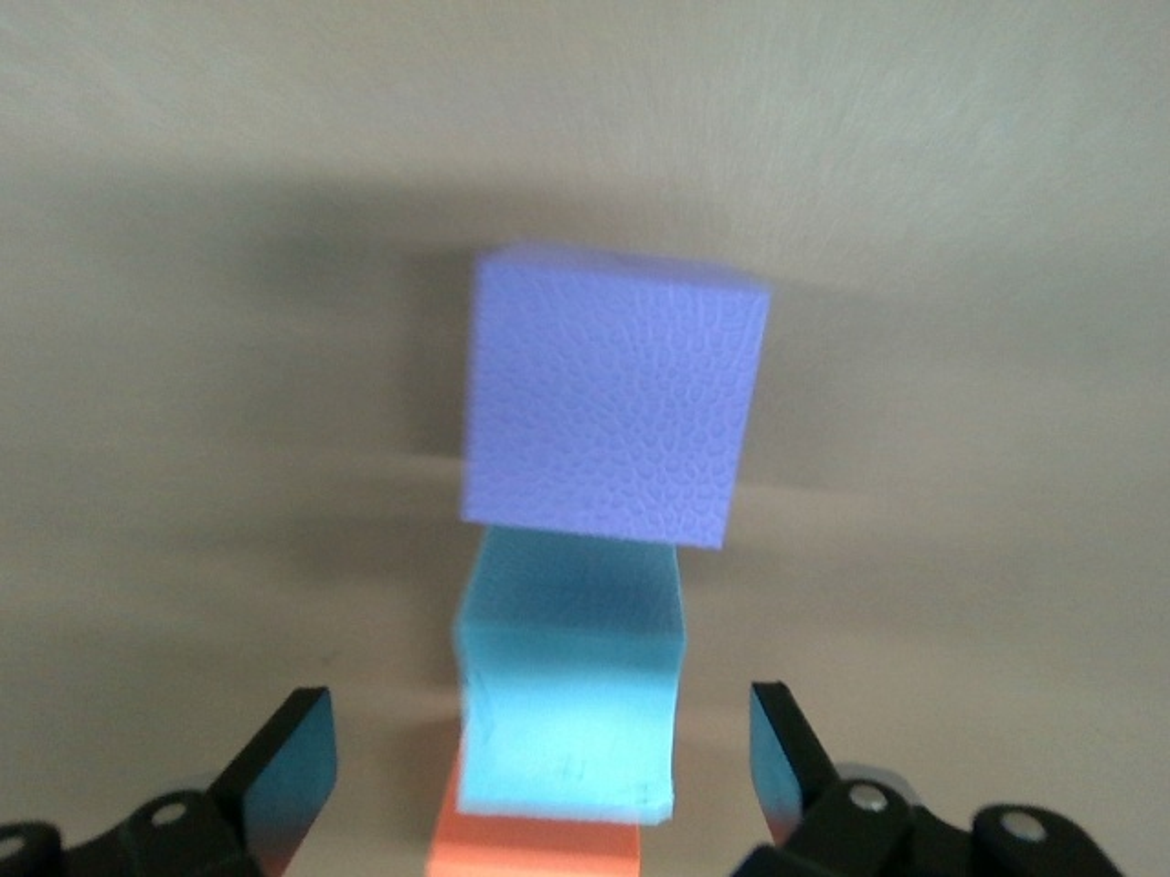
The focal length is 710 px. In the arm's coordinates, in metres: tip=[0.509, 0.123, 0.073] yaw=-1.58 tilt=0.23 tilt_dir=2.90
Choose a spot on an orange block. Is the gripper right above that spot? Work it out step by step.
Orange block: pixel (542, 845)
Going straight down, the gripper lands at: (548, 665)
Error right in the picture: about -0.005 m
Error up in the picture: about -0.073 m
Picture right, in the arm's axes = (cos(yaw), sin(yaw)) = (cos(-1.58), sin(-1.58)) = (-0.009, -1.000)
Picture up, in the arm's axes = (-sin(yaw), cos(yaw)) = (1.000, -0.009)
Move = error right * picture right + error up * picture up = -0.005 * (-0.009, -1.000) + (-0.073) * (1.000, -0.009) = (-0.073, 0.006) m
Target = tip + move = (0.509, 0.123) + (-0.073, 0.006) = (0.436, 0.129) m
Length of the move = sqrt((-0.073)^2 + 0.006^2) = 0.073 m
Lined up (within 0.02 m)? 0.073 >= 0.02, so no
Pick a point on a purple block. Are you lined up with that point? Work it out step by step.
Purple block: pixel (613, 402)
Going straight down, the gripper lands at: (548, 665)
Error right in the picture: about 0.016 m
Error up in the picture: about 0.067 m
Picture right, in the arm's axes = (cos(yaw), sin(yaw)) = (cos(-1.58), sin(-1.58)) = (-0.009, -1.000)
Picture up, in the arm's axes = (-sin(yaw), cos(yaw)) = (1.000, -0.009)
Move = error right * picture right + error up * picture up = 0.016 * (-0.009, -1.000) + 0.067 * (1.000, -0.009) = (0.067, -0.017) m
Target = tip + move = (0.509, 0.123) + (0.067, -0.017) = (0.576, 0.106) m
Length of the move = sqrt(0.067^2 + (-0.017)^2) = 0.069 m
Lined up (within 0.02 m)? 0.069 >= 0.02, so no
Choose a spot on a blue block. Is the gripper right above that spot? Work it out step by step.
Blue block: pixel (567, 687)
Going straight down, the gripper lands at: (548, 665)
Error right in the picture: about 0.004 m
Error up in the picture: about -0.007 m
Picture right, in the arm's axes = (cos(yaw), sin(yaw)) = (cos(-1.58), sin(-1.58)) = (-0.009, -1.000)
Picture up, in the arm's axes = (-sin(yaw), cos(yaw)) = (1.000, -0.009)
Move = error right * picture right + error up * picture up = 0.004 * (-0.009, -1.000) + (-0.007) * (1.000, -0.009) = (-0.007, -0.004) m
Target = tip + move = (0.509, 0.123) + (-0.007, -0.004) = (0.502, 0.119) m
Length of the move = sqrt((-0.007)^2 + (-0.004)^2) = 0.008 m
Lined up (within 0.02 m)? 0.008 < 0.02, so yes
